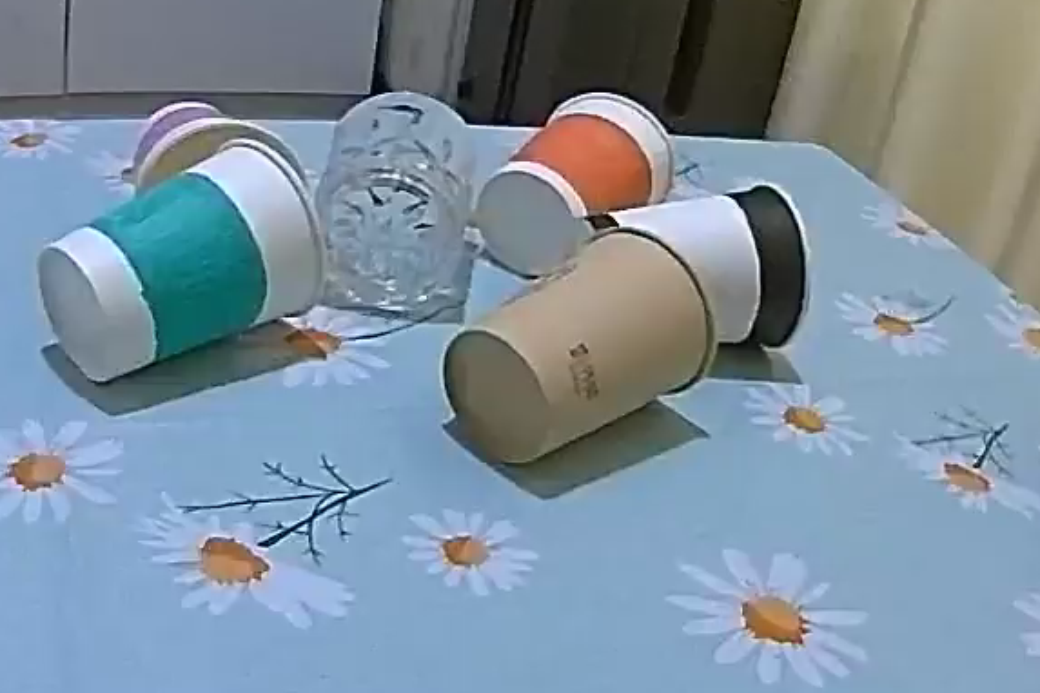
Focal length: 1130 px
Is the teal-banded cup wider than what fits between fingers that open to 4 cm?

yes

which direction does the teal-banded cup have to move sideways to be centered in the pic?

right

